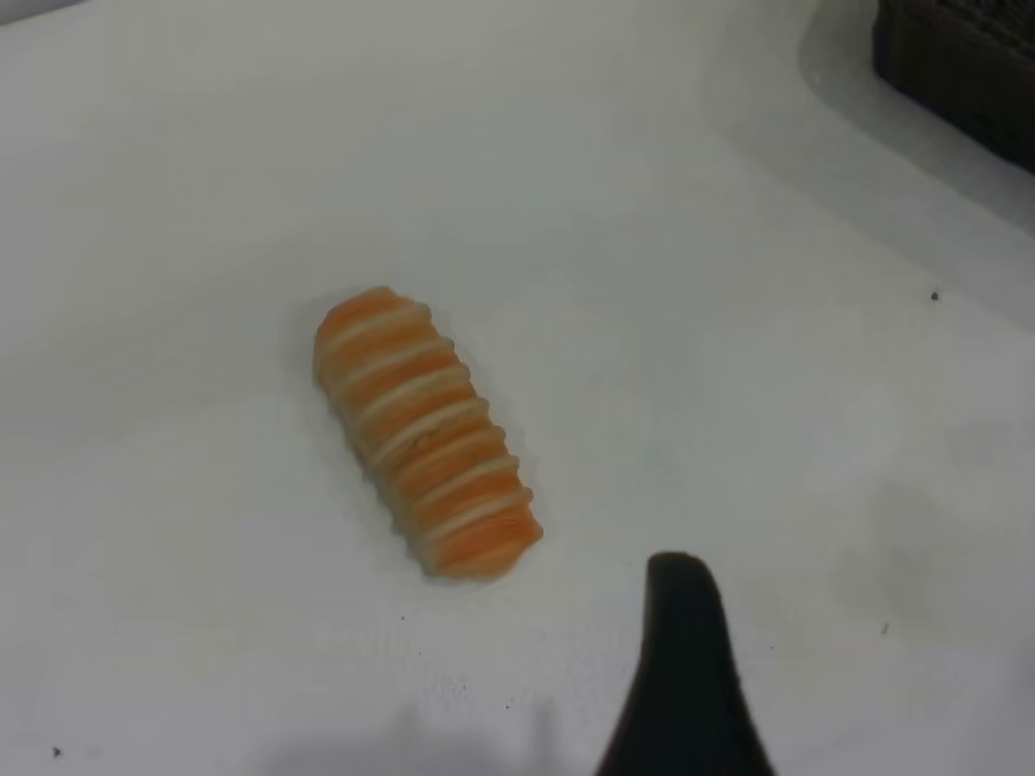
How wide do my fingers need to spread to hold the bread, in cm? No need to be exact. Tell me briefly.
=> The bread: about 7 centimeters.
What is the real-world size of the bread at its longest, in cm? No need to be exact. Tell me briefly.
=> Looks like 15 centimeters.
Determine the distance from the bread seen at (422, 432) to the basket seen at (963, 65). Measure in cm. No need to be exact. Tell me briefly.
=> Looks like 35 centimeters.
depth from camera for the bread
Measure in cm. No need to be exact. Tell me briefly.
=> Around 44 centimeters.
